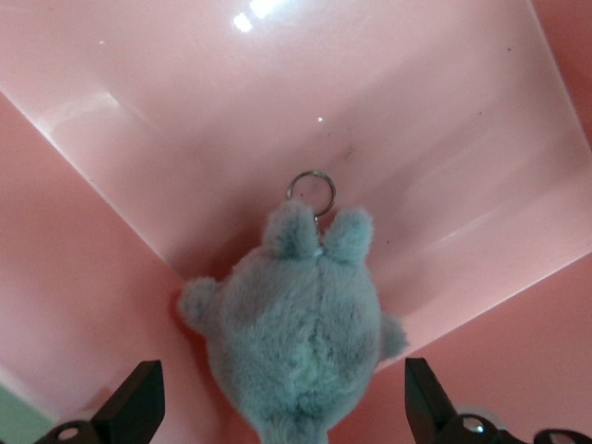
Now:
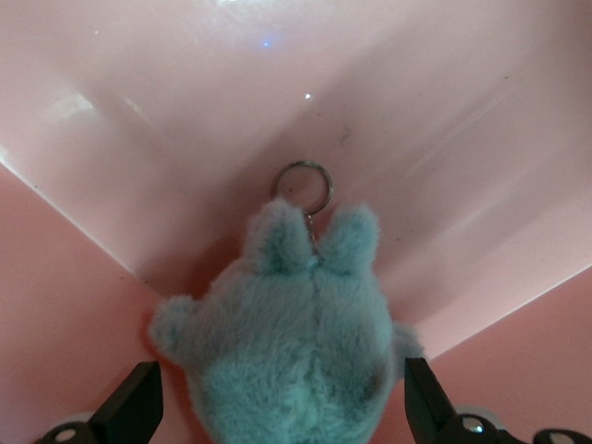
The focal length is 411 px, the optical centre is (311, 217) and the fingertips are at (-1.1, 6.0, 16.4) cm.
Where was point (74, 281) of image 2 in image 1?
[118, 260]
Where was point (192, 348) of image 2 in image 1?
[216, 317]
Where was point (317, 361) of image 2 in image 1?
[319, 327]
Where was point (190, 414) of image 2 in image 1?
[209, 378]
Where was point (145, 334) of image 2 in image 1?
[174, 307]
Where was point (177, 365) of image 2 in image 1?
[200, 334]
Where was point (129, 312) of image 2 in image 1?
[160, 290]
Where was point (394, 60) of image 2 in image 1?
[391, 95]
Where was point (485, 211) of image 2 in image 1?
[462, 224]
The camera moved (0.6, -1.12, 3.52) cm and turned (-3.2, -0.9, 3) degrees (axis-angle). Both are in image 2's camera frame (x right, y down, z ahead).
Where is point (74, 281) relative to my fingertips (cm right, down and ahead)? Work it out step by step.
Match in image 1: (118, 260)
Lens distortion: small
With the camera's turn undone = (118, 260) rotated by (3.2, 0.9, -3) degrees = (129, 246)
Disparity in x = 129 − 74 = 55 px
Pixels from centre = 129 − 311 = -182 px
Depth = (focal length × move right − pixels from centre × move ahead) ÷ disparity = (411 × 0.6 − (-182) × 3.52) ÷ 55 = (246.6 − (-640.64)) ÷ 55 = 887.24 ÷ 55 = 16.1 cm
Right of the camera = (x − centre x) × depth ÷ focal length = (74 − 311) × 16.1 ÷ 411 = -9.3 cm
Down from the camera = (y − centre y) × depth ÷ focal length = (281 − 217) × 16.1 ÷ 411 = 2.5 cm
From the fingertips = (right, down, depth) − fingertips = (-9.3, 2.5, 16.1) − (-1.1, 6.0, 16.4) = (-8.2, -3.5, -0.3) cm
Is that point where the fingertips would close? no
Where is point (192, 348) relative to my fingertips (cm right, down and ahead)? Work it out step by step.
Match in image 1: (216, 317)
Lens distortion: small
With the camera's turn undone = (216, 317) rotated by (3.2, 0.9, -3) degrees = (229, 297)
Disparity in y = 297 − 348 = -51 px
Pixels from centre = 297 − 217 = 80 px
Depth = (focal length × move down − pixels from centre × move ahead) ÷ disparity = (411 × (-1.12) − 80 × 3.52) ÷ (-51) = (-460.32 − 281.6) ÷ (-51) = -741.92 ÷ (-51) = 14.5 cm
Right of the camera = (x − centre x) × depth ÷ focal length = (192 − 311) × 14.5 ÷ 411 = -4.2 cm
Down from the camera = (y − centre y) × depth ÷ focal length = (348 − 217) × 14.5 ÷ 411 = 4.6 cm
From the fingertips = (right, down, depth) − fingertips = (-4.2, 4.6, 14.5) − (-1.1, 6.0, 16.4) = (-3.1, -1.4, -1.9) cm
Is that point where the fingertips would close? maybe
